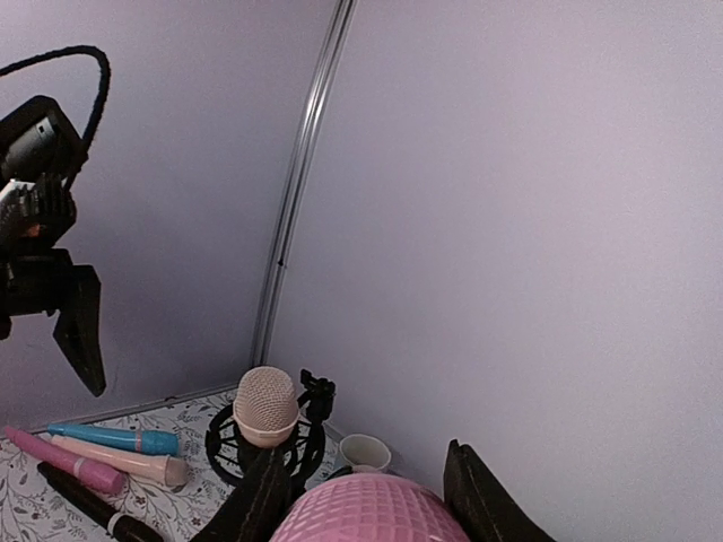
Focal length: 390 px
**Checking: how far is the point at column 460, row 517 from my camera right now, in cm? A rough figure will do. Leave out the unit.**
7

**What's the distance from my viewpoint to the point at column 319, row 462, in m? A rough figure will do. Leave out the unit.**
0.27

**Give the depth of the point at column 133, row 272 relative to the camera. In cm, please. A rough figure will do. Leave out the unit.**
60

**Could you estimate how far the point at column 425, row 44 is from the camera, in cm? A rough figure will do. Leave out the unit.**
62

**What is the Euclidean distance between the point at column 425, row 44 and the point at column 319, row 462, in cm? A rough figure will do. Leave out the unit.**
68

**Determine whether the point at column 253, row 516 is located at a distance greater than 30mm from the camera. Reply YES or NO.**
YES

